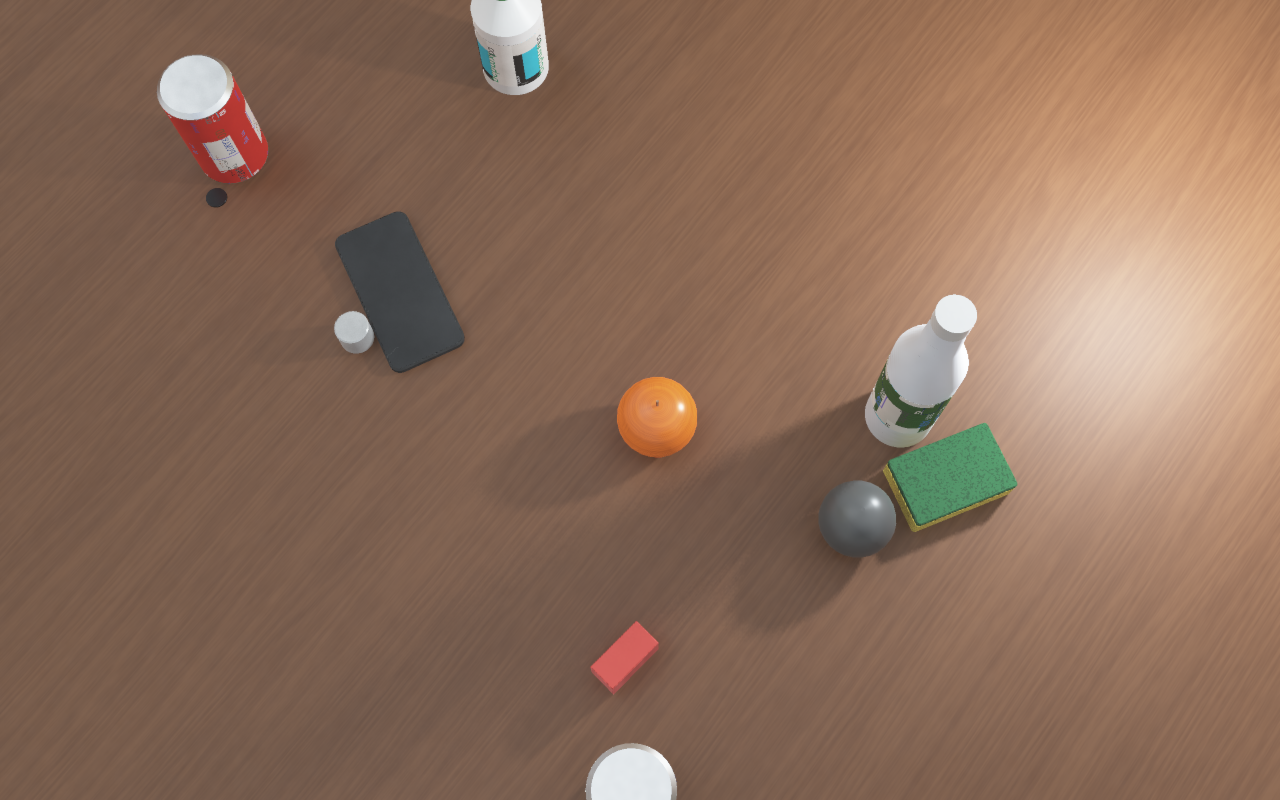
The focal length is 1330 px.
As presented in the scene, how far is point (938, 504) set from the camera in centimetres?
112.0

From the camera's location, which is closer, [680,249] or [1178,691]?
[1178,691]

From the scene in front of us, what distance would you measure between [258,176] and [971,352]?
68.3 centimetres

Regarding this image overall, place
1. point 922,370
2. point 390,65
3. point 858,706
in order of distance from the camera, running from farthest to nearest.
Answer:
point 390,65 → point 858,706 → point 922,370

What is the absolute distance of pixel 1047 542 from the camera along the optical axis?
1137 millimetres

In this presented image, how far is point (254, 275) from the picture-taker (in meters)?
1.223

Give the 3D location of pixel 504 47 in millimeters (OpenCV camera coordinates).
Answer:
(-123, -321, 1208)

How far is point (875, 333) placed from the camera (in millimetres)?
1201

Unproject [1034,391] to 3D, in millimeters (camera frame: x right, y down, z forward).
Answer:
(351, -8, 1182)

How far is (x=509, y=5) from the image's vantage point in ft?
3.861

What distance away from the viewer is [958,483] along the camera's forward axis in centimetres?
112.6

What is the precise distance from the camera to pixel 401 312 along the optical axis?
1201 millimetres

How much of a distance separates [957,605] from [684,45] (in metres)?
0.595

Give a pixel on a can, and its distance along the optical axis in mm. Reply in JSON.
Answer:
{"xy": [213, 118], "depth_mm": 1148}

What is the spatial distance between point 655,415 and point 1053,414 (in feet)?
1.177

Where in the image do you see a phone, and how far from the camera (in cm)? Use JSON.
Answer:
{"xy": [399, 292], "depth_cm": 120.7}

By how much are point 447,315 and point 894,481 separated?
1.387 ft

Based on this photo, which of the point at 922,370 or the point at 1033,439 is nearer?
the point at 922,370

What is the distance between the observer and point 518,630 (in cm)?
111.4
